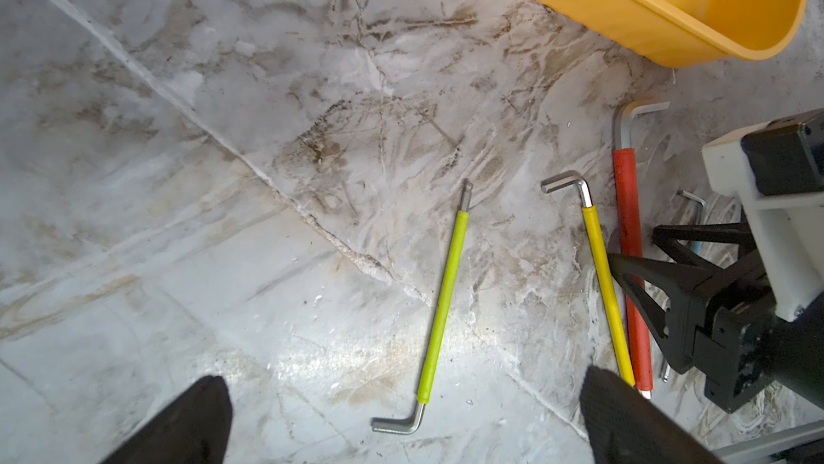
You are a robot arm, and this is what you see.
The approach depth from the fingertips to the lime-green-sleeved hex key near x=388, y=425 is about 0.086 metres.
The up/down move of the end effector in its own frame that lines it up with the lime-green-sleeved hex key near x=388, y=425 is 0.154 metres down.
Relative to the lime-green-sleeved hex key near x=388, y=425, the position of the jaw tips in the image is higher.
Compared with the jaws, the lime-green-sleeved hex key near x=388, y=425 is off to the left.
